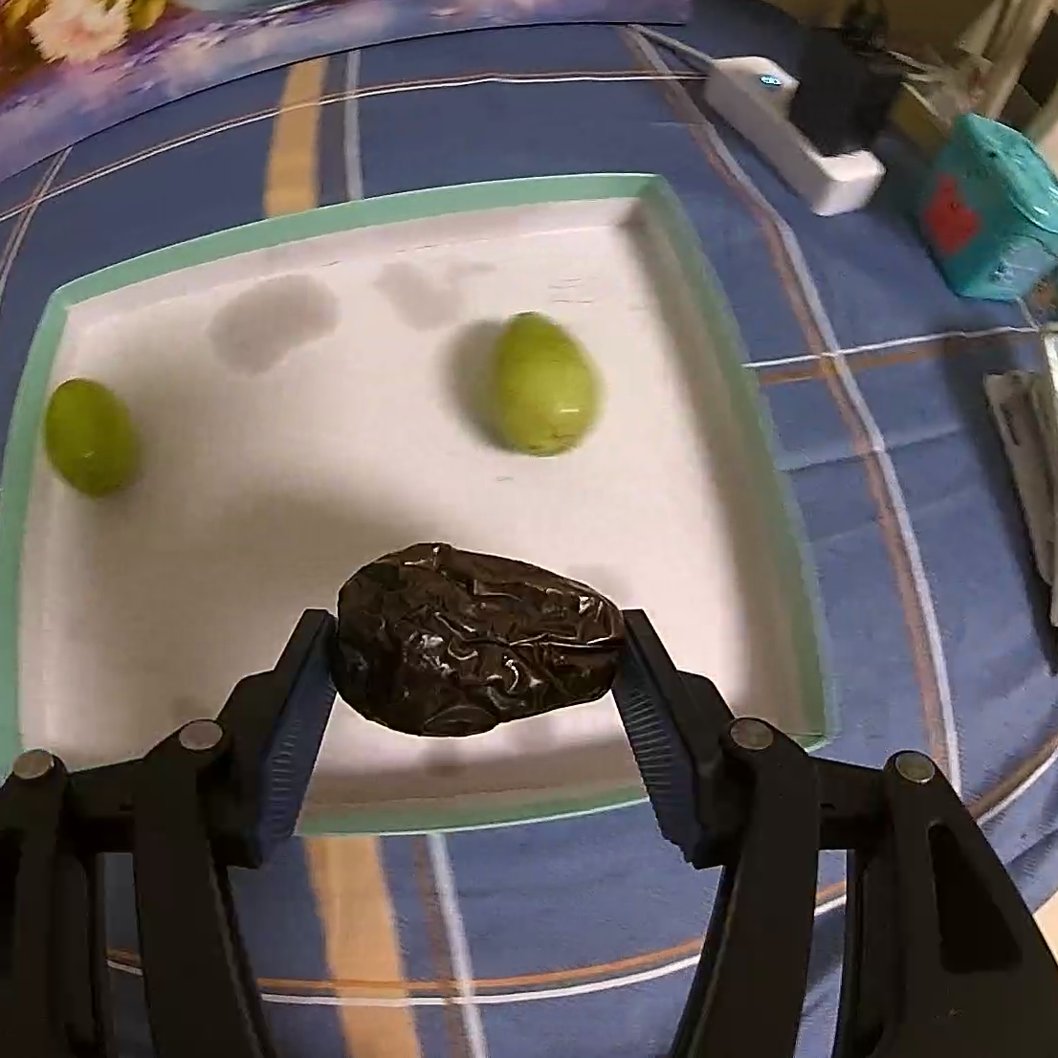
- In a depth image where larger numbers mean farther from the camera, which would have the smaller value, the dark wrinkled date near 452,641 or the power strip near 750,93?
A: the power strip B: the dark wrinkled date
- B
- Would sliding the green fruit near 543,373 a little leftward in the image bring it nearer to the power strip near 750,93?
A: yes B: no
- B
- Would it be wrong to say the power strip near 750,93 is in the left half of the picture?
A: no B: yes
- B
- If pixels are streamed from the bottom row upward, does the green fruit near 543,373 arrive after the power strip near 750,93?
A: no B: yes
- A
- If the screen darkens row by row starting at the top, which of the power strip near 750,93 or the dark wrinkled date near 452,641 goes dark first?
A: the dark wrinkled date B: the power strip
- B
- The white tray near 293,364 sits toward which compass direction, west or east, if this photo was taken with the camera level and looking north?
A: east B: west
- B
